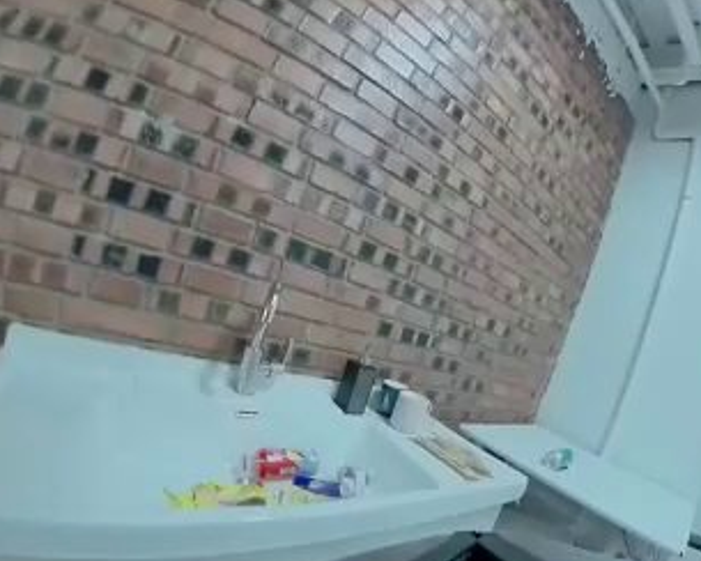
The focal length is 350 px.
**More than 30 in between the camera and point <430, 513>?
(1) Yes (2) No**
2

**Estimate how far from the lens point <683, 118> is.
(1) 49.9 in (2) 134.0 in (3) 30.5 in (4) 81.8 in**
1

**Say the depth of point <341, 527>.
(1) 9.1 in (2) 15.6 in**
2

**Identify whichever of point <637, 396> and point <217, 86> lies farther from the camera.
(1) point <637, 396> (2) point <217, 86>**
1

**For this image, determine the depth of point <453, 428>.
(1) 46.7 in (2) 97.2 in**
1

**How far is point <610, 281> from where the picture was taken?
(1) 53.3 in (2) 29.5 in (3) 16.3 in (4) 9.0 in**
1

